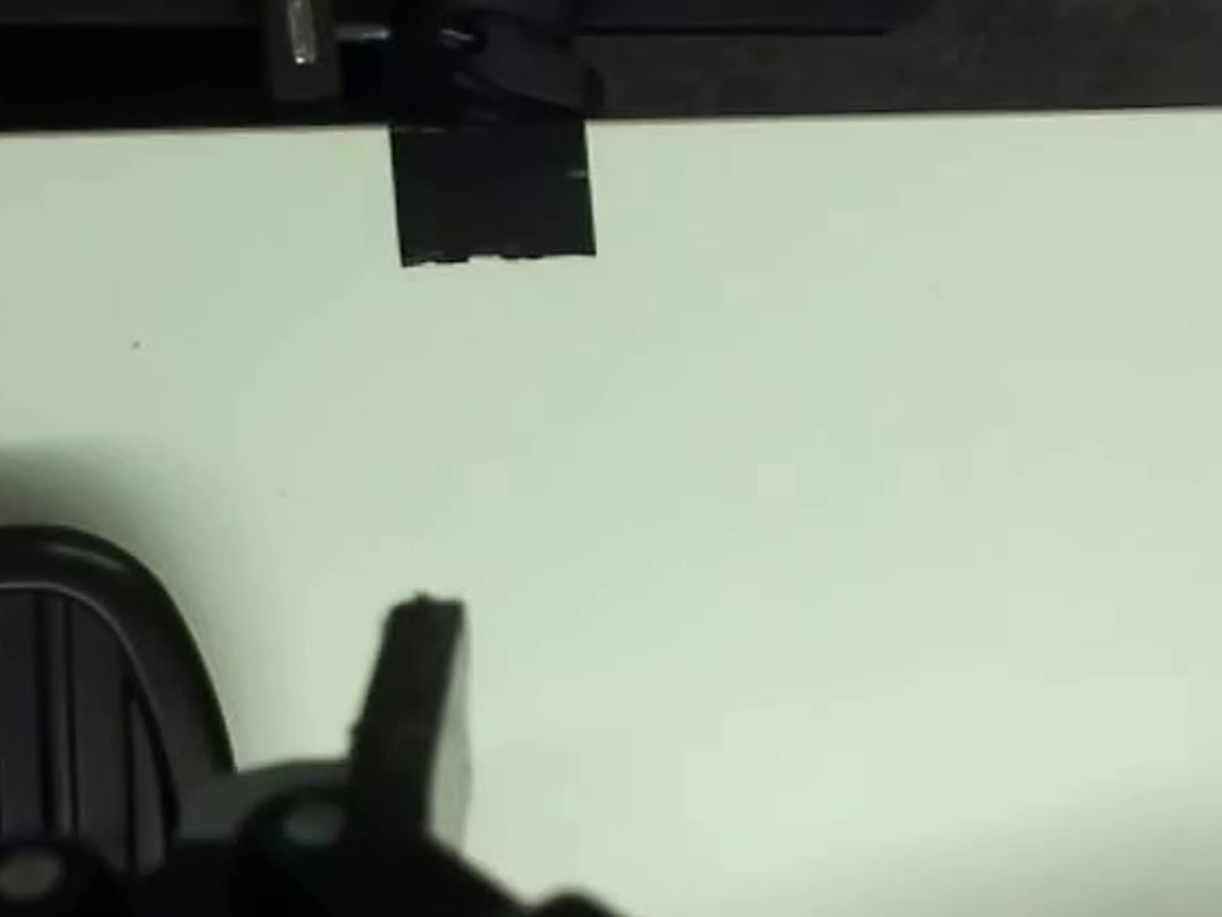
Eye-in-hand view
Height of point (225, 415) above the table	0.0 cm.
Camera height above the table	41.0 cm.
